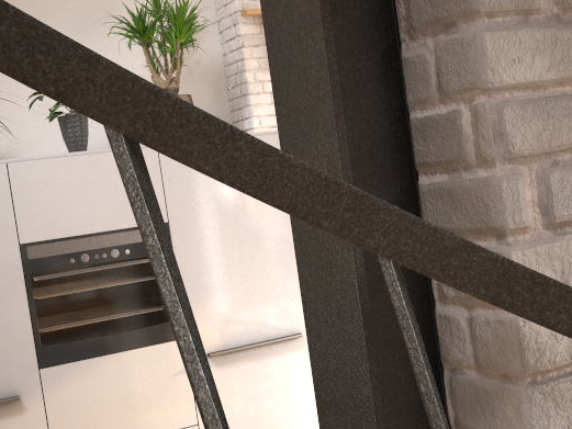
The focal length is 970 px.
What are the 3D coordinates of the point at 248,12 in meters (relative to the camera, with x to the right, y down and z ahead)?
(-0.21, -1.16, 5.65)

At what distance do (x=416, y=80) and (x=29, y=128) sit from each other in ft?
15.3

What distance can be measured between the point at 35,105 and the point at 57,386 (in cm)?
165

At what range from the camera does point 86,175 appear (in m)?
4.77

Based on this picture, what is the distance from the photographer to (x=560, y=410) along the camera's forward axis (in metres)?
0.97

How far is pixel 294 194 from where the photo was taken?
30.8 inches

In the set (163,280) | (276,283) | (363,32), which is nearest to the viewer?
(163,280)

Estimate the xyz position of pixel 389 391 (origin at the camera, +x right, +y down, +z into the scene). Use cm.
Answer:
(11, 20, 107)

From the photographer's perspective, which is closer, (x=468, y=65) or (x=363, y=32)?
(x=468, y=65)

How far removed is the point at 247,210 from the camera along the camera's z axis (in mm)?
5144

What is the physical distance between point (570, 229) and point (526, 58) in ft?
0.59

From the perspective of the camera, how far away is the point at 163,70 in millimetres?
5379

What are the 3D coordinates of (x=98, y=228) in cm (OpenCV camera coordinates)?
(-91, 7, 479)

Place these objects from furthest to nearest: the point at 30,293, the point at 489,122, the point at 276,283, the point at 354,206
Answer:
the point at 276,283
the point at 30,293
the point at 489,122
the point at 354,206

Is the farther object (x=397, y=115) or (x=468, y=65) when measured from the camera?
(x=397, y=115)

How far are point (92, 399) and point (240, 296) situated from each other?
3.02 feet

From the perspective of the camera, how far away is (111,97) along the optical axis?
2.32ft

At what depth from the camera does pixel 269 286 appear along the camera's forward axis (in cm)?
518

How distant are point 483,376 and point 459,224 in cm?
16

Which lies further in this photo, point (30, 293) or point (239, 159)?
point (30, 293)

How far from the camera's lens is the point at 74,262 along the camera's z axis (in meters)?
4.73

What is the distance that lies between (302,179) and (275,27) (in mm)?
342

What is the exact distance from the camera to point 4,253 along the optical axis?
4.59 m
